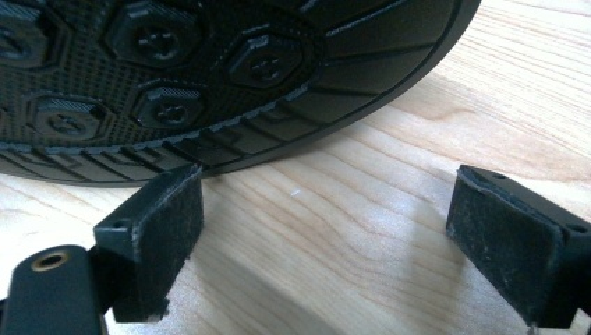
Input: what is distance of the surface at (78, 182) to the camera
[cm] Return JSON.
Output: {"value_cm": 9.9}
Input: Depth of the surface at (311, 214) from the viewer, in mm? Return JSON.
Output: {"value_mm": 103}
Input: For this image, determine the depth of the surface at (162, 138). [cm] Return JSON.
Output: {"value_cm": 7.7}
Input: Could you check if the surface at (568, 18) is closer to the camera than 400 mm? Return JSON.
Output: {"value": true}
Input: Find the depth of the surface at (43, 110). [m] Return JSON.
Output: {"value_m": 0.064}
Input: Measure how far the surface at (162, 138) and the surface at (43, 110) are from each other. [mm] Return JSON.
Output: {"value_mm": 24}
